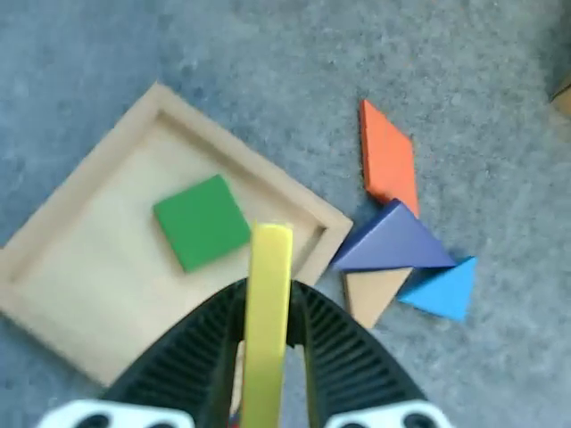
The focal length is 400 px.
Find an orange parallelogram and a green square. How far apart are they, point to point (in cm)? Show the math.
Orange parallelogram: at (388, 156), depth: about 20.8 cm
Green square: at (202, 222), depth: about 18.3 cm
Gap across the image: about 9.6 cm
Depth gap = 20.8 - 18.3 = 2.5 cm
Distance = sqrt(gap across the image^2 + depth gap^2) = sqrt(9.6^2 + 2.5^2) = 9.9 cm
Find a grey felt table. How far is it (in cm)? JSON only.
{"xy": [446, 53], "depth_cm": 24.1}
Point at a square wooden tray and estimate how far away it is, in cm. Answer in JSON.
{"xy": [90, 170], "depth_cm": 18.4}
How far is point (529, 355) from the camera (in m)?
0.206
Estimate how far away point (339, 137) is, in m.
0.217
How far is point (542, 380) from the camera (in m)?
0.205
